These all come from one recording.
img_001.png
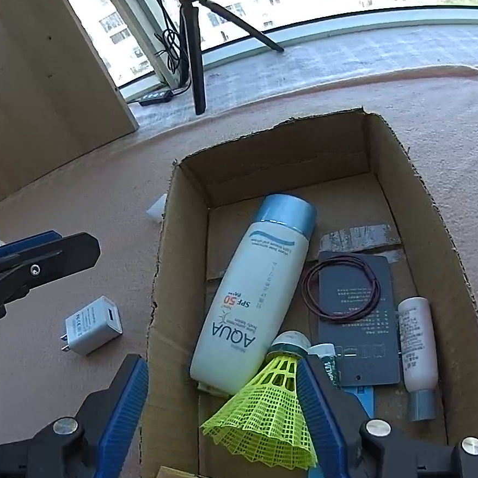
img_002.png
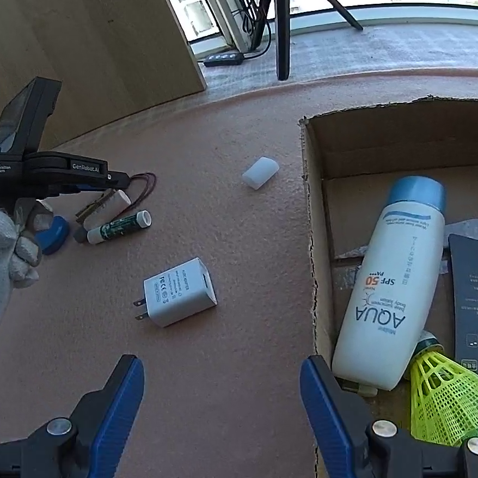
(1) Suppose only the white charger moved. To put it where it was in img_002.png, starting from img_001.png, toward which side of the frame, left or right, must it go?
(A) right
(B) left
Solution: (A) right
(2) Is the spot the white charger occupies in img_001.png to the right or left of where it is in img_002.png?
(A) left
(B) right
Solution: (A) left
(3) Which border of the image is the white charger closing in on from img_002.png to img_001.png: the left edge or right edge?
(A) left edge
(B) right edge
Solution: (A) left edge
